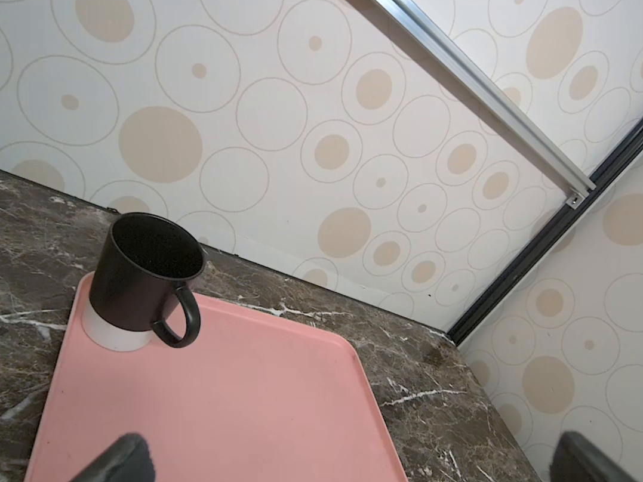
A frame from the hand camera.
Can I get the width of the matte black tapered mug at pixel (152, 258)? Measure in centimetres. 8.2
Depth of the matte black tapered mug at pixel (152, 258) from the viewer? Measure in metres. 0.412
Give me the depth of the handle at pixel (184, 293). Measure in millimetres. 363
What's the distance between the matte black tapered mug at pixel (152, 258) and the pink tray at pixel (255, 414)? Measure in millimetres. 189
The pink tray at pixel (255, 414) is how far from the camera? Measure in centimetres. 42.7
